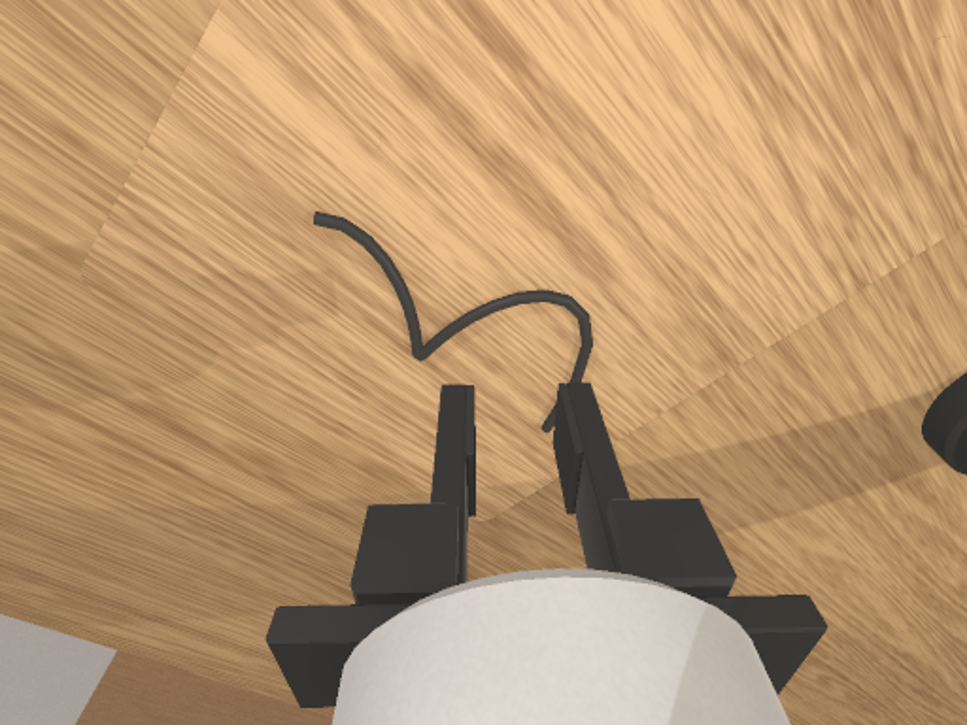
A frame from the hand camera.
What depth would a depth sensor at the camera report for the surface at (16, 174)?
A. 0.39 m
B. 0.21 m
B.
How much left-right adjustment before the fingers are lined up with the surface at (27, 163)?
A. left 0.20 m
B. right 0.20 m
A.
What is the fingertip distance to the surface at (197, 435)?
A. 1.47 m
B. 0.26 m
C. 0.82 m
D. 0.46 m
B.
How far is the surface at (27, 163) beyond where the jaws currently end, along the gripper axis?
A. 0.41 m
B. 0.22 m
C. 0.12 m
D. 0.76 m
C.
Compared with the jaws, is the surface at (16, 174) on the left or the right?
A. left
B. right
A.
